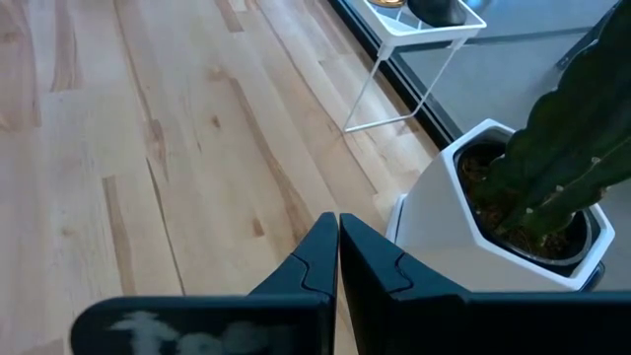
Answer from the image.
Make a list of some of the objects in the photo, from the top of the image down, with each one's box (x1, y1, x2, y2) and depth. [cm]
green cactus: [471, 0, 631, 238]; 18.5 cm
white metal side table: [343, 0, 486, 133]; 30.5 cm
white hexagonal planter: [394, 119, 614, 291]; 25.4 cm
black round pot: [455, 142, 594, 276]; 24.5 cm

